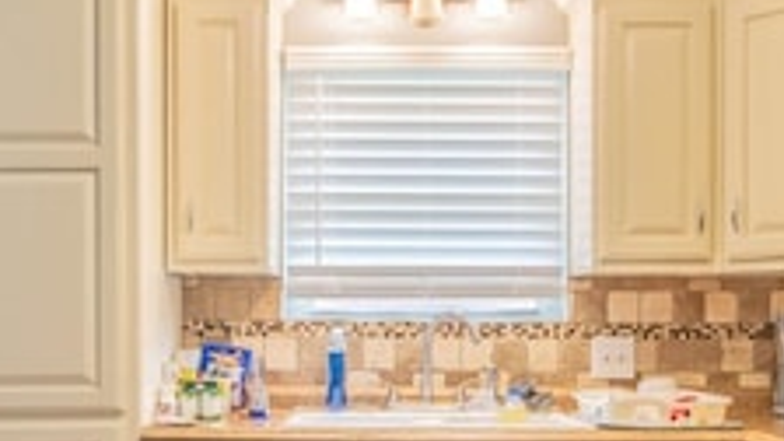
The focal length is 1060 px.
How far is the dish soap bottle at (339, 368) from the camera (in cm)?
324.2
